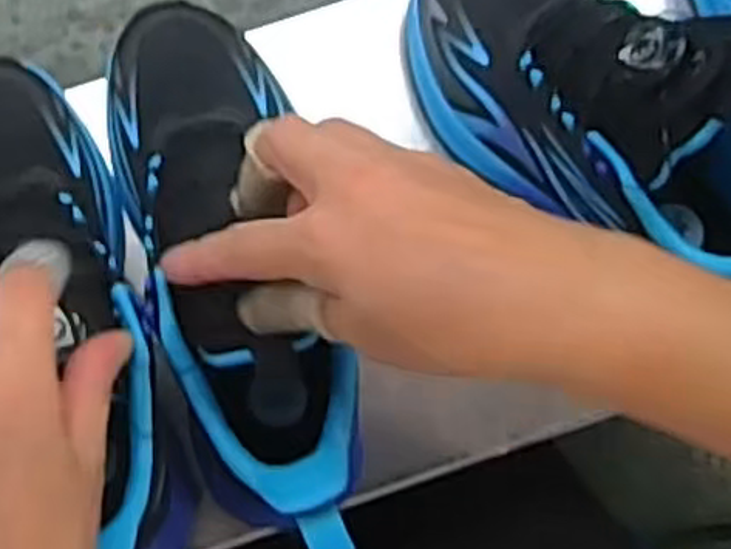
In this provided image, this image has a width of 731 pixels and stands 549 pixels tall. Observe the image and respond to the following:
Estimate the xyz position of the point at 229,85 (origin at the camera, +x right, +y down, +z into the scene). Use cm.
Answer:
(-6.1, -8.5, 45.9)

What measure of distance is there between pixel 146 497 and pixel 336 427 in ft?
0.259

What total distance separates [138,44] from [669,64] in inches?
8.79

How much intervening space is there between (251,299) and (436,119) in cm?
18.1

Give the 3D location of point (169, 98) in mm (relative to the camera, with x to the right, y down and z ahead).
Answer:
(-88, -79, 454)

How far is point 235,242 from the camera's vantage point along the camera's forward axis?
0.351m

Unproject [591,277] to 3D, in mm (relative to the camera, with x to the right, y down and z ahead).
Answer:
(62, 1, 299)

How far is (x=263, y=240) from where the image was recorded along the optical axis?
340mm

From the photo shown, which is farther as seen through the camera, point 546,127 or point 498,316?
point 546,127

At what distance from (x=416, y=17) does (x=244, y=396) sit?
0.199m

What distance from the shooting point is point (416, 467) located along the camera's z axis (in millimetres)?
502

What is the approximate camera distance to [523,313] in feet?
0.985

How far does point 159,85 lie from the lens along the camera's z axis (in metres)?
0.455

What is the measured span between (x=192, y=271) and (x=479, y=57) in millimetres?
186

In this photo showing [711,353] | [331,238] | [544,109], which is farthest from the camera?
[544,109]

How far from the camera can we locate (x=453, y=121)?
50.2 cm

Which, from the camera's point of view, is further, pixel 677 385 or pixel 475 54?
pixel 475 54

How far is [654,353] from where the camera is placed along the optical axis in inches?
11.40

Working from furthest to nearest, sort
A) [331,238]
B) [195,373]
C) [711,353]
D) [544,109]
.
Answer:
1. [544,109]
2. [195,373]
3. [331,238]
4. [711,353]

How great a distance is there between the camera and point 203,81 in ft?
1.501

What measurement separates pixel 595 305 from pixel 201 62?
238 mm

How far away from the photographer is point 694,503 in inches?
22.31
